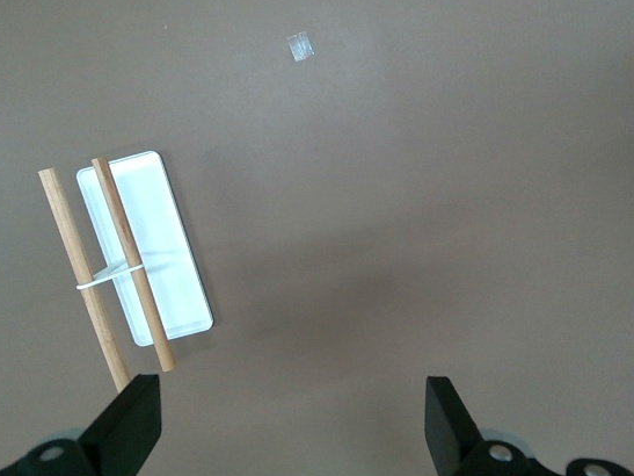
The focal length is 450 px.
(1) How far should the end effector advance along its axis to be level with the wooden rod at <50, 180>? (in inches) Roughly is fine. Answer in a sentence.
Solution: The along-axis distance from the fingertips to the wooden rod at <50, 180> works out to 11 in.
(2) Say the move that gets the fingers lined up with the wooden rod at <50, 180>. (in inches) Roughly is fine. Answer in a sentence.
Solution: Aiming the tool tip at the wooden rod at <50, 180> without moving forward requires 10 in to the left and 3 in up.
